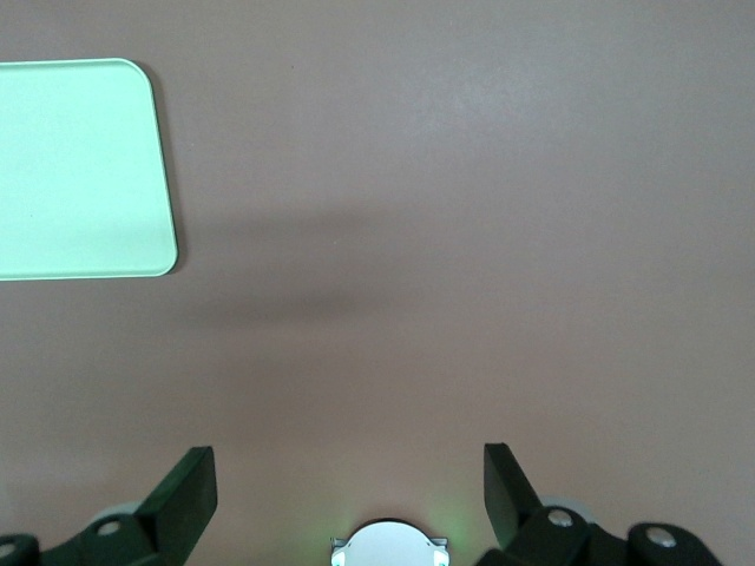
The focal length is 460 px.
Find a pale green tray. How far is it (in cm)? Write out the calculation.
Location: (85, 205)
Opposite edges: (83, 61), (88, 278)
Span in pixels = √((88 − 83)² + (278 − 61)²) = 217 px
True span ≈ 27.3 cm
Distance from the camera = focal length × true span / span in pixels = 460 × 27.3 / 217 = 57.9 cm
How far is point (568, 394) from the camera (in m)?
0.64
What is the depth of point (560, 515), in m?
0.10
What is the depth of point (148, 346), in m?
0.65
